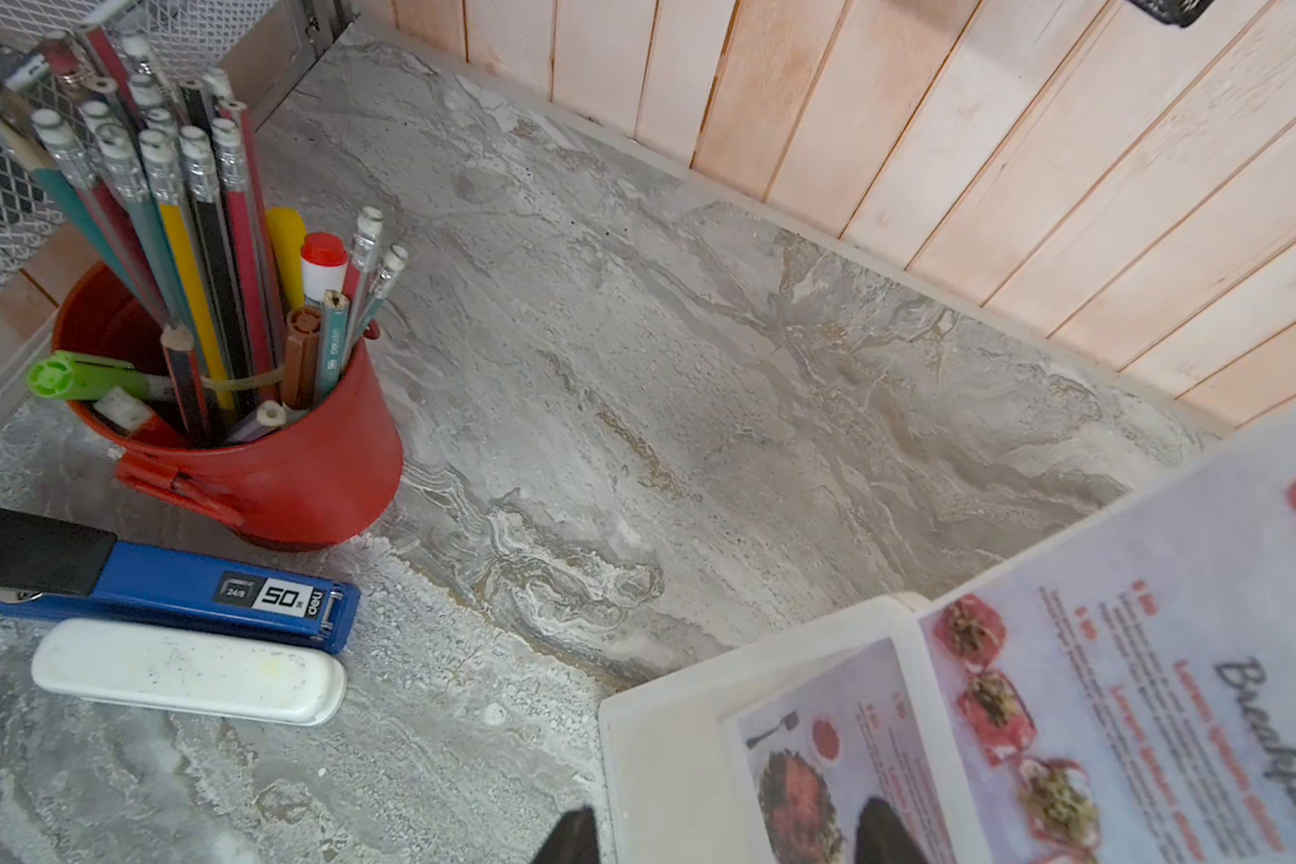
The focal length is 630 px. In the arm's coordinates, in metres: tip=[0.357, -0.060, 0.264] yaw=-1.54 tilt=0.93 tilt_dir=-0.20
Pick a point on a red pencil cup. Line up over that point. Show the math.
Red pencil cup: at (284, 472)
Where the gripper would land: (581, 796)
Gap right in the picture ≈ -0.133 m
Gap up in the picture ≈ 0.111 m
Picture right, in the arm's axes = (cos(yaw), sin(yaw)) = (cos(-1.54), sin(-1.54)) = (0.031, -1.000)
Picture up, in the arm's axes = (-sin(yaw), cos(yaw)) = (1.000, 0.031)
Move = gap right × picture right + gap up × picture up = -0.133 × (0.031, -1.000) + 0.111 × (1.000, 0.031) = (0.107, 0.136) m
Goal = tip + move = (0.357, -0.060) + (0.107, 0.136) = (0.464, 0.076) m
Distance to move = √(0.107² + 0.136²) = 0.173 m
Already lined up (within 0.02 m)? 0.173 ≥ 0.02, so no
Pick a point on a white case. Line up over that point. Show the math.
White case: at (185, 671)
Where the gripper would land: (581, 796)
Gap right in the picture ≈ -0.167 m
Gap up in the picture ≈ 0.045 m
Picture right, in the arm's axes = (cos(yaw), sin(yaw)) = (cos(-1.54), sin(-1.54)) = (0.031, -1.000)
Picture up, in the arm's axes = (-sin(yaw), cos(yaw)) = (1.000, 0.031)
Move = gap right × picture right + gap up × picture up = -0.167 × (0.031, -1.000) + 0.045 × (1.000, 0.031) = (0.040, 0.168) m
Goal = tip + move = (0.357, -0.060) + (0.040, 0.168) = (0.397, 0.108) m
Distance to move = √(0.040² + 0.168²) = 0.173 m
Already lined up (within 0.02 m)? 0.173 ≥ 0.02, so no
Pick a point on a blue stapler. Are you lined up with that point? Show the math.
Blue stapler: at (136, 585)
Where the gripper would land: (581, 796)
Gap right in the picture ≈ -0.190 m
Gap up in the picture ≈ 0.076 m
Picture right, in the arm's axes = (cos(yaw), sin(yaw)) = (cos(-1.54), sin(-1.54)) = (0.031, -1.000)
Picture up, in the arm's axes = (-sin(yaw), cos(yaw)) = (1.000, 0.031)
Move = gap right × picture right + gap up × picture up = -0.190 × (0.031, -1.000) + 0.076 × (1.000, 0.031) = (0.070, 0.192) m
Goal = tip + move = (0.357, -0.060) + (0.070, 0.192) = (0.427, 0.132) m
Distance to move = √(0.070² + 0.192²) = 0.204 m
Lined up (within 0.02 m)? 0.204 ≥ 0.02, so no
